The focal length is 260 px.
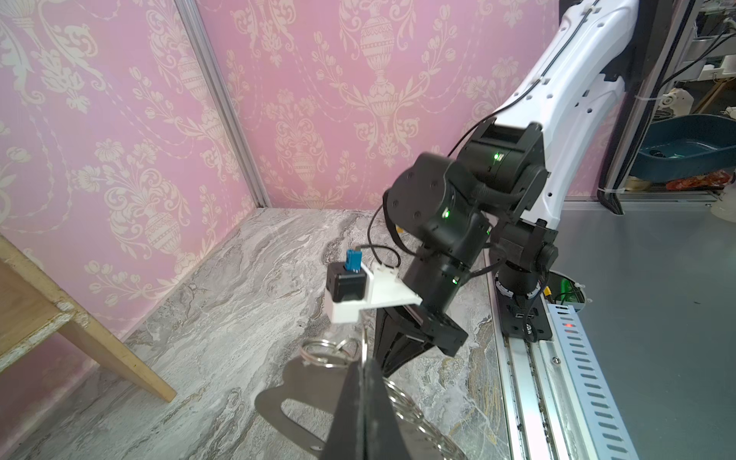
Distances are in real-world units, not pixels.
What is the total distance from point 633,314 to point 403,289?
1.374 ft

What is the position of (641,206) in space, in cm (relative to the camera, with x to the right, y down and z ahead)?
(64.7, -4.1, 60.3)

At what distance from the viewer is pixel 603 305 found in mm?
432

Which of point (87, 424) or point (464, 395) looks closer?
point (464, 395)

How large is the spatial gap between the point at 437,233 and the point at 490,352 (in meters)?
0.29

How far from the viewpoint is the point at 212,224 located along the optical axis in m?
0.77

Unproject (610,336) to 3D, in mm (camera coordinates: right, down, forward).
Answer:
(374, 158, 392)

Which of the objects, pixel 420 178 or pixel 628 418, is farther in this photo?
pixel 628 418

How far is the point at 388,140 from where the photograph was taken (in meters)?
0.72

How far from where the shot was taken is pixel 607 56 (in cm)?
28.7

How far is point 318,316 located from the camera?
0.51 m

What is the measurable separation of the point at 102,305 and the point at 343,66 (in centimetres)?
72.4

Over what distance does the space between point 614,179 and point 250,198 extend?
3.424ft

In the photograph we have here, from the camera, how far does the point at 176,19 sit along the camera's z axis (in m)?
0.64

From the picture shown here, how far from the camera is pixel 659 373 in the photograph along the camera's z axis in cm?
34.6

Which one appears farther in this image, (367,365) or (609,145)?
(609,145)

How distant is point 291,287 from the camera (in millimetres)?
576

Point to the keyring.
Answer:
[309,382]
